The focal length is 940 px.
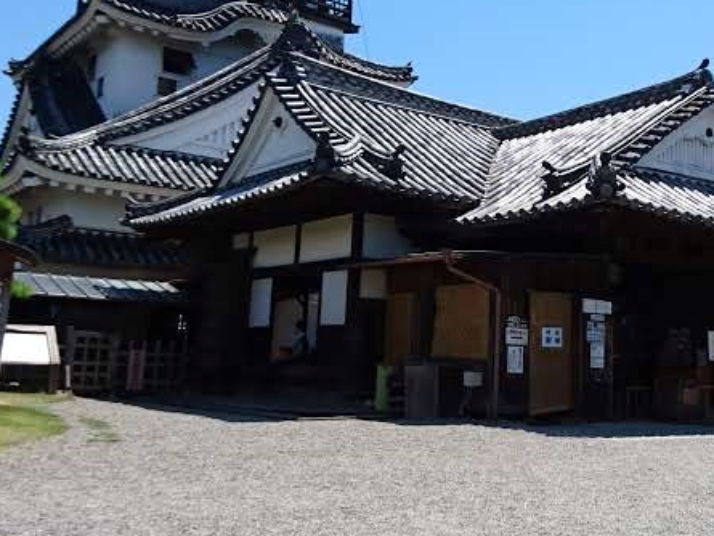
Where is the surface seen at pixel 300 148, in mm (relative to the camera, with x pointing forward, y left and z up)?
(19594, 1139, 2487)

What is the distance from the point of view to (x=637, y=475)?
939 centimetres

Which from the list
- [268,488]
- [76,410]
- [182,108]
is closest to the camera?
[268,488]

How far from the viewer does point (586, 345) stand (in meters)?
15.1

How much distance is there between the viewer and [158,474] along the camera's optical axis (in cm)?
947

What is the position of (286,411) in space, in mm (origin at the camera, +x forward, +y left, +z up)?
(16407, 1168, -2436)

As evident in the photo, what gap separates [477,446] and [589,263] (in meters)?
5.00

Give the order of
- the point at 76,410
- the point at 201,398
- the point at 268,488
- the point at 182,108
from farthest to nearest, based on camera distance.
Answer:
1. the point at 182,108
2. the point at 201,398
3. the point at 76,410
4. the point at 268,488

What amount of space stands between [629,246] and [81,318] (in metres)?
13.1

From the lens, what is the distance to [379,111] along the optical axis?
21.0 meters

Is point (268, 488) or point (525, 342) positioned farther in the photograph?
point (525, 342)

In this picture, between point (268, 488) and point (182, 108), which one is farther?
point (182, 108)

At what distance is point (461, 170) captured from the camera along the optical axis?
19.0 meters

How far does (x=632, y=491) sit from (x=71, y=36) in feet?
103

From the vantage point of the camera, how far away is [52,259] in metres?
24.1

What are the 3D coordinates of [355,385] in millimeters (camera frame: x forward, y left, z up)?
(16912, 0, -2084)

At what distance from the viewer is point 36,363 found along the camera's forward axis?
729 inches

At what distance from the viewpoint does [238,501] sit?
800 cm

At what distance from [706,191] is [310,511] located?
12343 mm

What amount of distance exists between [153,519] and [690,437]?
8635 mm

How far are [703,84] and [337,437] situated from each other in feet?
38.1

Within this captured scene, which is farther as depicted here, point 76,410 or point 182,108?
point 182,108

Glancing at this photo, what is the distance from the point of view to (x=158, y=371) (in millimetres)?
21833
